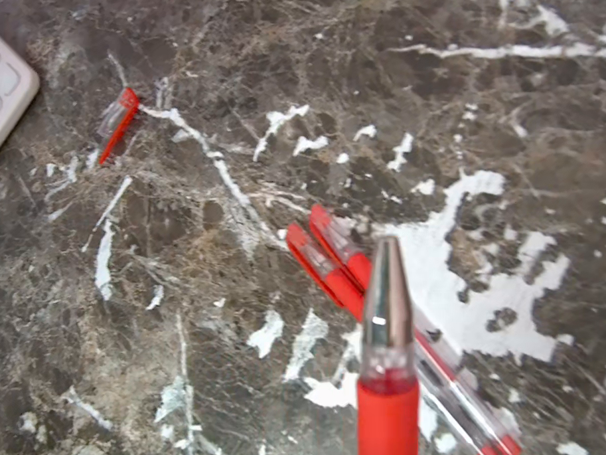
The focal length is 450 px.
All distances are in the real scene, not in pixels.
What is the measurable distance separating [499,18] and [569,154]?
0.266 feet

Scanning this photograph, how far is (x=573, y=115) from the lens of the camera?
7.84 inches

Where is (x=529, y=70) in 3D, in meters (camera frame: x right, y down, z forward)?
(0.115, -0.074, 0.215)

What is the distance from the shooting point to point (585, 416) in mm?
166

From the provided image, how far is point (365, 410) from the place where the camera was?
7.6 centimetres

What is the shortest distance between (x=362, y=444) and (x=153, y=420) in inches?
8.76

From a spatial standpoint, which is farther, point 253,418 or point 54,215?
point 54,215

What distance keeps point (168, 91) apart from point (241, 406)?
0.201 m

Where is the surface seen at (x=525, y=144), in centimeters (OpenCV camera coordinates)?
(11.0, -3.8, 20.7)

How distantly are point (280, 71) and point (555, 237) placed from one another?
0.186 m

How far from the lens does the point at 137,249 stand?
1.002ft

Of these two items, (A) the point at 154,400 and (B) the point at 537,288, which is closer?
(B) the point at 537,288

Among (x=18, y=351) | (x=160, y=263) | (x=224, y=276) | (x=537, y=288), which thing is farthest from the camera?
(x=18, y=351)

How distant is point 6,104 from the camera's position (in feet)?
1.250

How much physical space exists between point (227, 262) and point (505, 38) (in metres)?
0.191

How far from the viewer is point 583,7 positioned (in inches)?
8.26

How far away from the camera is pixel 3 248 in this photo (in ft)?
1.196

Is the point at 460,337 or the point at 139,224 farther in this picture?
the point at 139,224

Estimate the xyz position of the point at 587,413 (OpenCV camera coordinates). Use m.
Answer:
(0.120, 0.073, 0.166)

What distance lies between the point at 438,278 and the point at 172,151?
192 mm

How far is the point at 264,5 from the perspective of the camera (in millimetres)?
310

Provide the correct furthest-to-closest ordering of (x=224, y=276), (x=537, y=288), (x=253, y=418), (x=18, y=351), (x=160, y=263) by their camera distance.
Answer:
(x=18, y=351), (x=160, y=263), (x=224, y=276), (x=253, y=418), (x=537, y=288)

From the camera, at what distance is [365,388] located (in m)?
0.076
